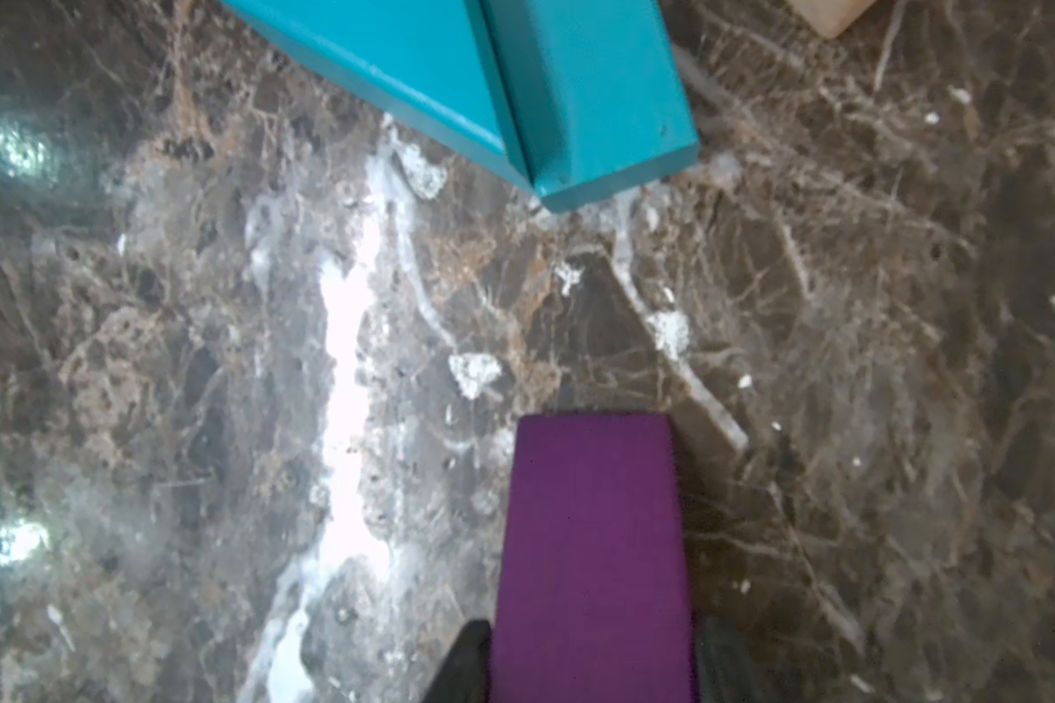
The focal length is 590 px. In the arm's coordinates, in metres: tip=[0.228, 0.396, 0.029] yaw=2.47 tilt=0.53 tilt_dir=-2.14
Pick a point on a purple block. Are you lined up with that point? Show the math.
Purple block: pixel (590, 520)
Where the gripper would land: (598, 648)
Gap right in the picture ≈ -0.001 m
Gap up in the picture ≈ 0.020 m
Picture right, in the arm's axes = (cos(yaw), sin(yaw)) = (cos(2.47), sin(2.47)) = (-0.783, 0.622)
Picture up, in the arm's axes = (-sin(yaw), cos(yaw)) = (-0.622, -0.783)
Move = gap right * picture right + gap up * picture up = -0.001 * (-0.783, 0.622) + 0.020 * (-0.622, -0.783) = (-0.012, -0.016) m
Goal = tip + move = (0.228, 0.396) + (-0.012, -0.016) = (0.216, 0.380) m
Distance to move = sqrt((-0.012)^2 + (-0.016)^2) = 0.02000 m
Lined up (within 0.02 m)? 0.02000 >= 0.02, so no
